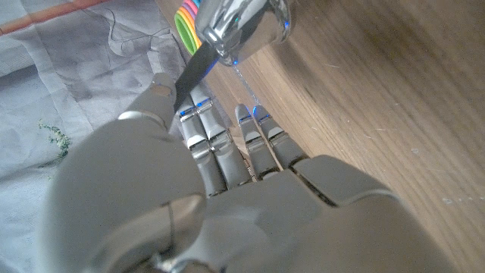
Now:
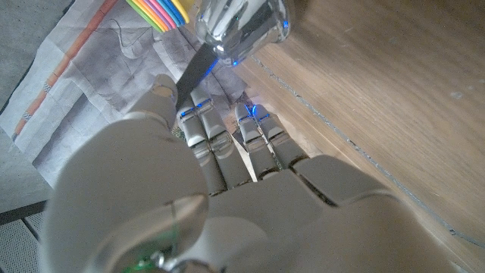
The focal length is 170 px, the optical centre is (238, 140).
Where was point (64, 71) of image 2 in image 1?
[17, 31]
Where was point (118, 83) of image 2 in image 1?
[89, 72]
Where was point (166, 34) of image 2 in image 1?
[165, 49]
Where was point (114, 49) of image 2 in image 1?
[99, 37]
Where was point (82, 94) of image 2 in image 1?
[32, 65]
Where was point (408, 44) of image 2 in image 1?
[427, 157]
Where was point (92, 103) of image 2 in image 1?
[43, 80]
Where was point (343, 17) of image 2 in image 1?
[382, 119]
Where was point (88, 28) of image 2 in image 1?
[74, 3]
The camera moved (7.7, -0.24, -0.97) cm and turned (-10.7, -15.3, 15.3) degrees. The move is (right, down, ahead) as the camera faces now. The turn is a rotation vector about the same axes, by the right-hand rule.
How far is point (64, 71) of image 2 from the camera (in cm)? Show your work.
In image 1: (17, 31)
Lens distortion: small, but non-square pixels can throw off triangulation
Depth by eye ≈ 69.2 cm
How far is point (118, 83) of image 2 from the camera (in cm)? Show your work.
In image 1: (89, 72)
Lens distortion: small, but non-square pixels can throw off triangulation
Depth by eye ≈ 65.8 cm
